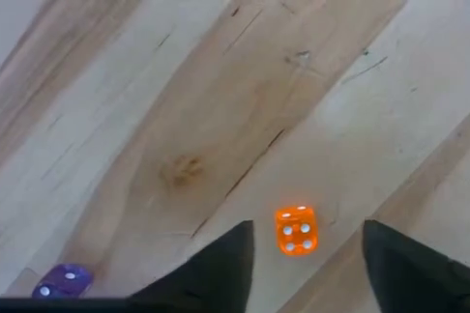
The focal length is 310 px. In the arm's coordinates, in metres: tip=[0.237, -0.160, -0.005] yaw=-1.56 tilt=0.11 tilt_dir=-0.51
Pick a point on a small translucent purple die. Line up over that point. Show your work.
Small translucent purple die: pixel (63, 283)
Where the gripper would land: (308, 224)
Gap right in the image ≈ -0.095 m
Gap up in the image ≈ -0.024 m
Image right, in the arm's axes = (cos(yaw), sin(yaw)) = (cos(-1.56), sin(-1.56)) = (0.011, -1.000)
Image up, in the arm's axes = (-sin(yaw), cos(yaw)) = (1.000, 0.011)
Move = gap right × image right + gap up × image up = -0.095 × (0.011, -1.000) + (-0.024) × (1.000, 0.011) = (-0.025, 0.095) m
New position = tip + move = (0.237, -0.160) + (-0.025, 0.095) = (0.212, -0.065) m
Length of the move = √((-0.025)² + 0.095²) = 0.098 m
Lined up already (within 0.02 m)? 0.098 ≥ 0.02, so no
